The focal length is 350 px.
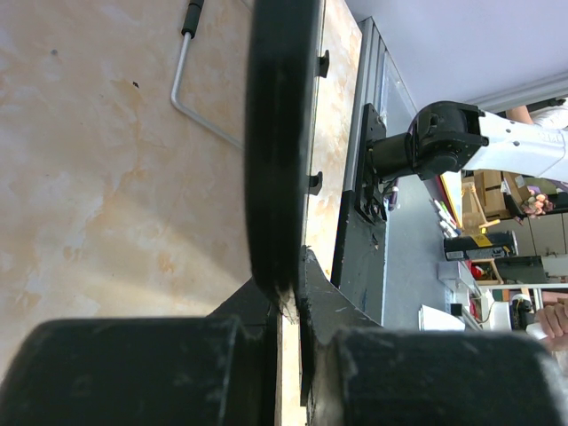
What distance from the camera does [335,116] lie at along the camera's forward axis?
471mm

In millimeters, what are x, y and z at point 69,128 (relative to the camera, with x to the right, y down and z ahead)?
(-122, -47, 191)

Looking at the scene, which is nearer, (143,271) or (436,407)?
(436,407)

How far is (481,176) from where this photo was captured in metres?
3.754

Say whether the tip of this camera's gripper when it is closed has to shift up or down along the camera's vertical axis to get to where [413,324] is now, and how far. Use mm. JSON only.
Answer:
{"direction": "down", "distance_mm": 171}

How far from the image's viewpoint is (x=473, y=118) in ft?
1.416

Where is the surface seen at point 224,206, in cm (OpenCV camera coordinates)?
(-5.2, -0.6, 27.8)

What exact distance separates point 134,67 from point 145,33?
0.098ft

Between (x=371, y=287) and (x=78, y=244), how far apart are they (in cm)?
37.2

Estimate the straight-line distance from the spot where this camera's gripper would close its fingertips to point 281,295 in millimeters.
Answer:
79

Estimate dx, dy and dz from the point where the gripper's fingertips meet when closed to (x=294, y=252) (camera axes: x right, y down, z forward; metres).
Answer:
(0.000, -0.012, -0.087)

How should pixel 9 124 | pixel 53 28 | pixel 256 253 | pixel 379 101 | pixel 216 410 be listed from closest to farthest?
pixel 216 410, pixel 256 253, pixel 9 124, pixel 53 28, pixel 379 101

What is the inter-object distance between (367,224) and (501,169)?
0.615 feet

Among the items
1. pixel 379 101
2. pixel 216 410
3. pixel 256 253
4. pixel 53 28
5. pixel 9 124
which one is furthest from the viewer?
pixel 379 101

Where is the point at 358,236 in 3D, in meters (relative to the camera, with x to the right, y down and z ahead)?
(0.092, 0.030, 0.460)

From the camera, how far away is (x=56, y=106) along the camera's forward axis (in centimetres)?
18.7

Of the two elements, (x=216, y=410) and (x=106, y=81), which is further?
(x=106, y=81)

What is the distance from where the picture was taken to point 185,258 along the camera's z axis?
0.241 meters

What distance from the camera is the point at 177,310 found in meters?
0.229

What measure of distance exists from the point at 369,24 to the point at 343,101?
0.250m

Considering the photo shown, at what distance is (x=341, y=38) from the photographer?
525 mm

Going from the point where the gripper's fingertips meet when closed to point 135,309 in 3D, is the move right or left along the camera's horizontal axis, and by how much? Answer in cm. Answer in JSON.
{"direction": "left", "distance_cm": 9.3}

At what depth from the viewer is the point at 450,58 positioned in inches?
27.52

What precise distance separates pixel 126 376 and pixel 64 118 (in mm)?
203

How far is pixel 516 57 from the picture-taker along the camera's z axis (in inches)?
26.49

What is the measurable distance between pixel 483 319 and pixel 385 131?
2.408ft

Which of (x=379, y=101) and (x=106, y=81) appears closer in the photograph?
(x=106, y=81)
